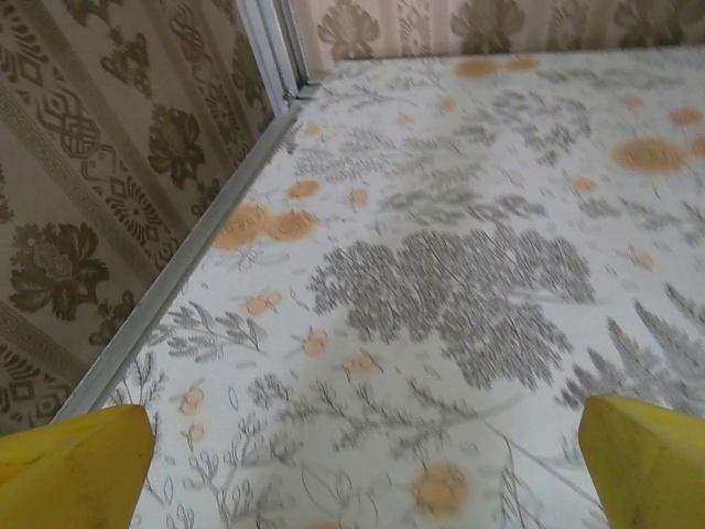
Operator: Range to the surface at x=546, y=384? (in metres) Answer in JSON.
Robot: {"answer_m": 0.194}
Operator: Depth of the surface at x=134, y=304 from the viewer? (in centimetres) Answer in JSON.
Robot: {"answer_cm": 33.9}
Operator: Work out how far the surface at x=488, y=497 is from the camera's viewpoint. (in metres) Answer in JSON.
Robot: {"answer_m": 0.168}
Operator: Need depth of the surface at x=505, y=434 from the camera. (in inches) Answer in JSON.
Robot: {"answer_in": 7.2}
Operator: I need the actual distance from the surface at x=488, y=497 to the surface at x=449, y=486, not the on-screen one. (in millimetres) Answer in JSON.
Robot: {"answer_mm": 15}
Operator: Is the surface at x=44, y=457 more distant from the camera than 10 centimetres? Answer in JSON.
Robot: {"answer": false}
